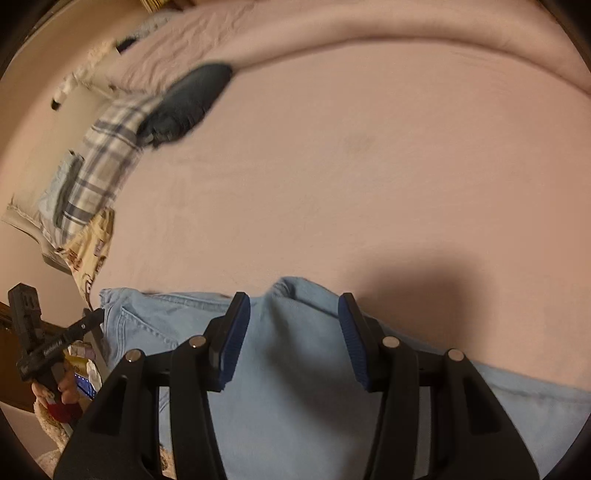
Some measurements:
Please tell me the depth of the pants at (288, 388) as seen from the camera. No need to be exact.
Around 12 cm
Distance of point (248, 367) from the lens? No need to be exact.
Around 13 cm
Point (221, 135): less than 20 cm from camera? (Y/N)
N
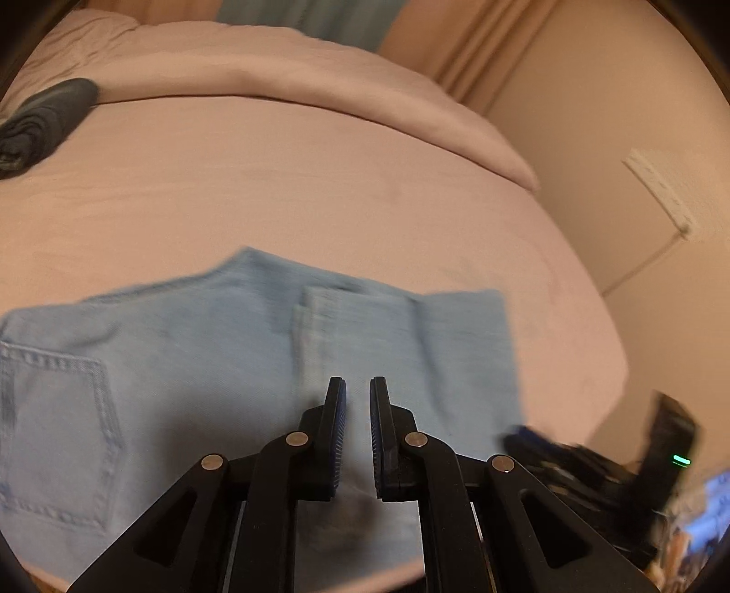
Please tell me the depth of the hem strip at (322, 324) as seen from the camera. No need to be exact.
Around 19 cm
Distance of point (135, 233) from the lens? No need to be exact.
Around 17 cm
Point (325, 486): less than 14 cm from camera? (Y/N)
Y
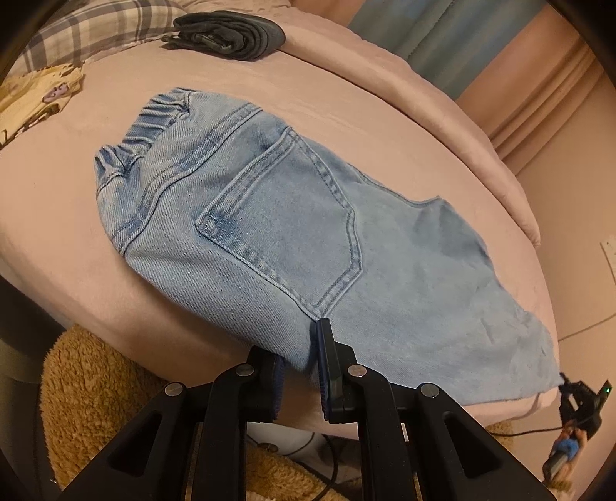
Please tell me the depth of point (461, 390) as seen from the camera. No need to be exact.
Around 18 cm
Distance of point (205, 71) from the lens? No need to be exact.
Around 25 cm
Point (191, 392): less than 3.4 cm from camera? (Y/N)
N
